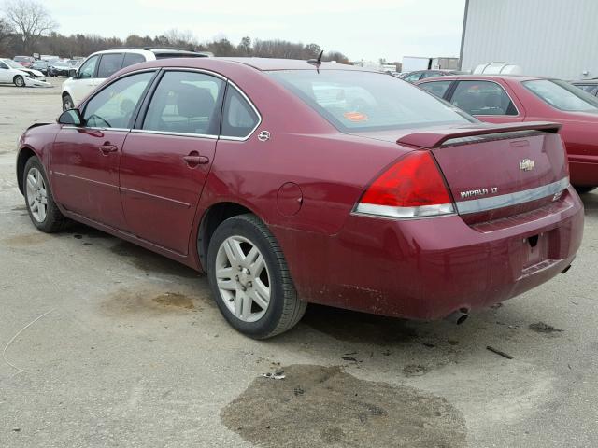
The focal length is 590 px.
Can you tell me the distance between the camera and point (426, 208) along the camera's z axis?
2646mm

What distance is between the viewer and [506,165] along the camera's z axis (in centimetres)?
292

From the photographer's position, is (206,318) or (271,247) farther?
(206,318)

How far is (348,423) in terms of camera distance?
2557mm

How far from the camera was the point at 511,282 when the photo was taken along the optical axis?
2.87 m

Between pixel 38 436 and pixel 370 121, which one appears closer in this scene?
pixel 38 436

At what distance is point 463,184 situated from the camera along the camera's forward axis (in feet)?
8.95

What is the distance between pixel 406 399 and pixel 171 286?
2.05 metres

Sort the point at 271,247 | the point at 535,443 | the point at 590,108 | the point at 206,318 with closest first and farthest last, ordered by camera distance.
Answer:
the point at 535,443 < the point at 271,247 < the point at 206,318 < the point at 590,108

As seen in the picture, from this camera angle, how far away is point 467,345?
11.0 ft

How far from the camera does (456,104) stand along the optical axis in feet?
24.2

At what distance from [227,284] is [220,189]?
561mm

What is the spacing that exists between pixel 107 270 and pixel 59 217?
1.10 metres

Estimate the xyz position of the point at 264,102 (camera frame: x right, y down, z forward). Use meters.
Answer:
(-0.19, -0.68, 3.32)

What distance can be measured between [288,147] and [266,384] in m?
1.19

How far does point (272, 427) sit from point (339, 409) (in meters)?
0.33

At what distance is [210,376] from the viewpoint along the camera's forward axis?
2.95 m

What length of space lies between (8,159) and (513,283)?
882cm

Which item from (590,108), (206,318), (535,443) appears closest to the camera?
(535,443)

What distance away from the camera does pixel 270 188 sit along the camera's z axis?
3.04 metres

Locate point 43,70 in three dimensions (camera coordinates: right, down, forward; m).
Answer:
(-23.45, -14.10, 54.38)

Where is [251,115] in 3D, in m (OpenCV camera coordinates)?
(-0.27, -0.62, 3.35)

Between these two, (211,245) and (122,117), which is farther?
(122,117)
